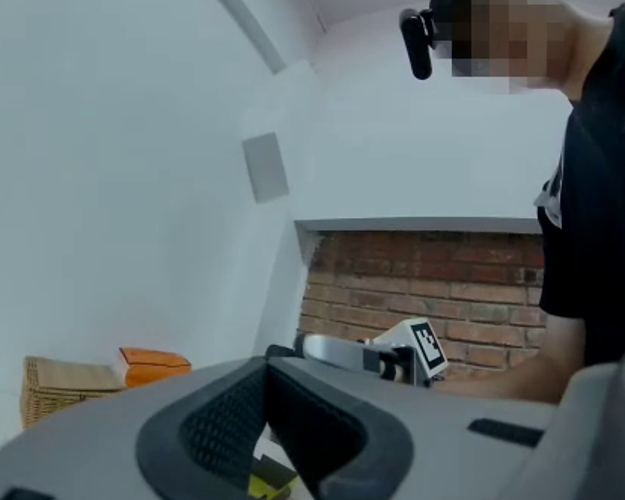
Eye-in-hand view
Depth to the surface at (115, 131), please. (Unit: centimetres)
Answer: Maybe 35.5 cm.
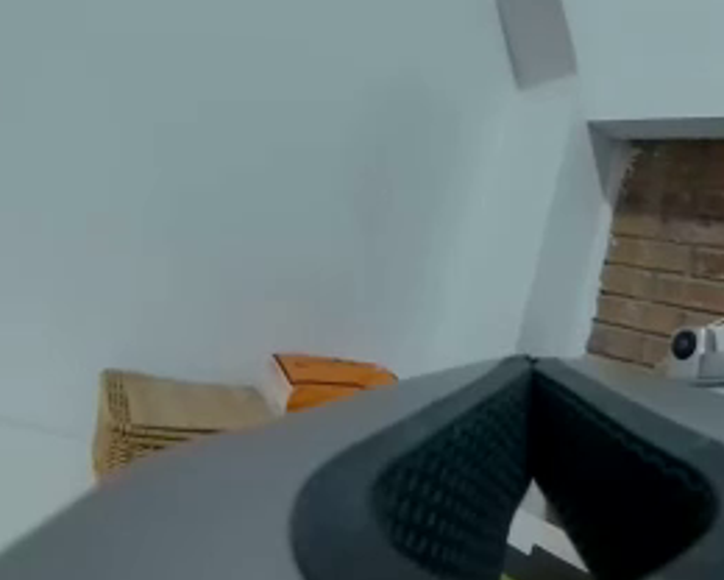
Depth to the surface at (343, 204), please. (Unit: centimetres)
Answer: Maybe 60.6 cm.
